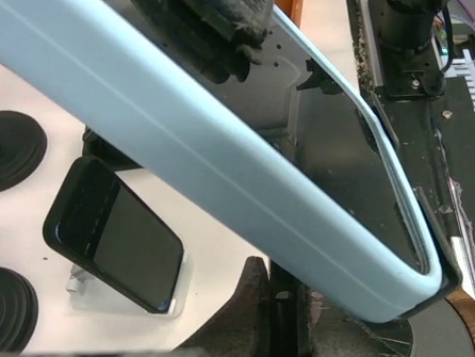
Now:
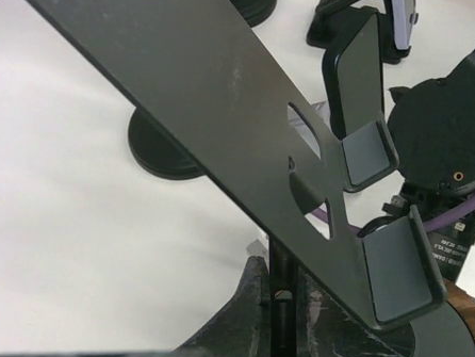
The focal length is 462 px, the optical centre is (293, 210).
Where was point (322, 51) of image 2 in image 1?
hidden
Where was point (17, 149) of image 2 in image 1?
out of view
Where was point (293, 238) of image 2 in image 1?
moved
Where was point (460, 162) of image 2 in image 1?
moved
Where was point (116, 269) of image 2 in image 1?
out of view
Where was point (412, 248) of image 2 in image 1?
moved
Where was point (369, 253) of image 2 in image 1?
moved
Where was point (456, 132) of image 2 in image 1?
moved
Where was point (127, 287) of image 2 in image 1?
out of view
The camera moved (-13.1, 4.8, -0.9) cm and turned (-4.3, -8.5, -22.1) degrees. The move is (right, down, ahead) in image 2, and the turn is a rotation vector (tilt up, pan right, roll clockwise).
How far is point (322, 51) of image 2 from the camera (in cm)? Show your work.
Same point in image 1: hidden, so can't triangulate
Depth: about 54.0 cm
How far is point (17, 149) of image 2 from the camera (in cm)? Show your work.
Same point in image 1: out of view, so can't triangulate
Depth: about 47.4 cm
